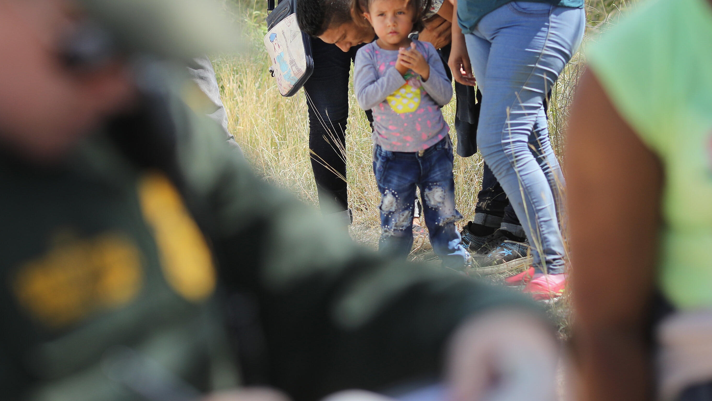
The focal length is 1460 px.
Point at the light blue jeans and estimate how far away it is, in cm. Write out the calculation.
Pixel: (520, 115)
Endpoints: (517, 2), (541, 270)
Span in pixels = √((541 - 517)² + (270 - 2)²) = 269 px
True span ≈ 77.0 cm
Depth = focal length · true span / span in pixels = 1460 · 77.0 / 269 = 417.9 cm
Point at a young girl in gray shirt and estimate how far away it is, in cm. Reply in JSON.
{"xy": [408, 119], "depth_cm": 444.1}
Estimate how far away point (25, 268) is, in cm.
210.3
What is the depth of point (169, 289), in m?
2.17
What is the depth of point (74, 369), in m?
2.11
